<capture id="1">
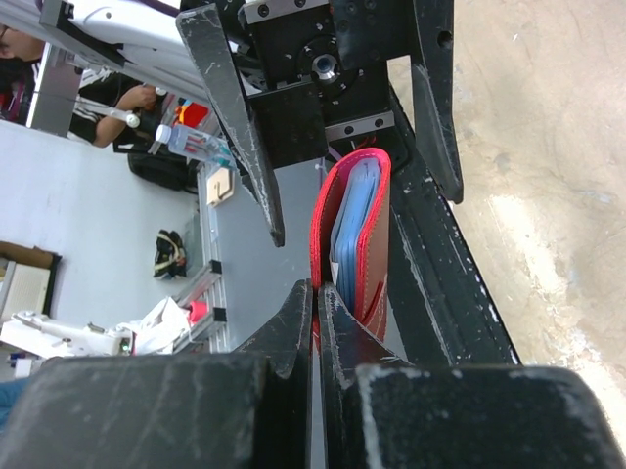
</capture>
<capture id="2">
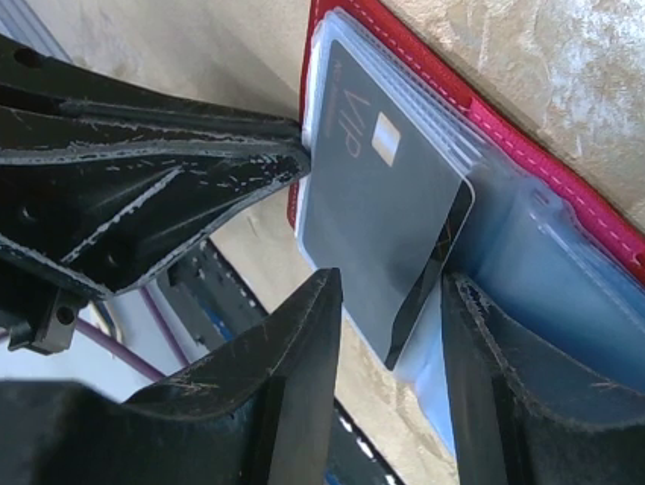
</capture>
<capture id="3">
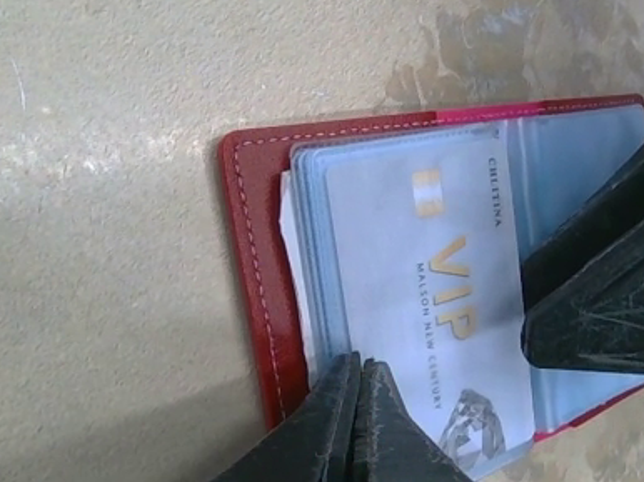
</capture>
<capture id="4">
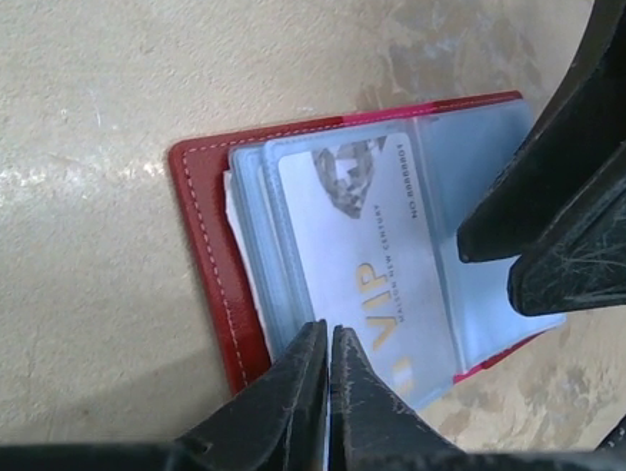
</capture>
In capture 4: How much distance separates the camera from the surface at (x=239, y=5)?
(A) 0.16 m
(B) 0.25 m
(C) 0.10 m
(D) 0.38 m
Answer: A
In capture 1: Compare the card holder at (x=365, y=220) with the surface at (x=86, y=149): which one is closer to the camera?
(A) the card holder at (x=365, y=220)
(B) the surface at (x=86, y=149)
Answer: A
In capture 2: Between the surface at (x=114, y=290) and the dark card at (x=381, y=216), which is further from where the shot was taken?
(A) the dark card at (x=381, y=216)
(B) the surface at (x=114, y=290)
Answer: B
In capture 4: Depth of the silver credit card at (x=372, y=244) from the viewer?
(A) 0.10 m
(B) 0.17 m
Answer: B
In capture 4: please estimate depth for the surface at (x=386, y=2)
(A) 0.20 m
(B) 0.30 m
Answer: A
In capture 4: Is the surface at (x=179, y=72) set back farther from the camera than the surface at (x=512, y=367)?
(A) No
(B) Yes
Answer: A
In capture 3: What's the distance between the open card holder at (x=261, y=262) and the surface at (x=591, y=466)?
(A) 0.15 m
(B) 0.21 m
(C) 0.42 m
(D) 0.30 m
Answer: A
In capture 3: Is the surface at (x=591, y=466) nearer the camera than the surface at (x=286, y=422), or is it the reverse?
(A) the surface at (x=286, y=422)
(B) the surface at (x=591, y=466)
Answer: A
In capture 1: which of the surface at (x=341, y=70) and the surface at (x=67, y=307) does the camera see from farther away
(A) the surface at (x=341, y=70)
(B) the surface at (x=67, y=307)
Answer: B
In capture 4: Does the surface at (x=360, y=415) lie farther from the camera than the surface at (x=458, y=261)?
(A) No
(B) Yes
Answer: A
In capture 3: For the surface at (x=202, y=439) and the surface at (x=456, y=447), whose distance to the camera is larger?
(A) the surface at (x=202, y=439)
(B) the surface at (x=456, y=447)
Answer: B
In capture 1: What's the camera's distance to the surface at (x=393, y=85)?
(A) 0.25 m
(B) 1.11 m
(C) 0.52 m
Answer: C
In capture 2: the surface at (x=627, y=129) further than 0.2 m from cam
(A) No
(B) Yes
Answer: A
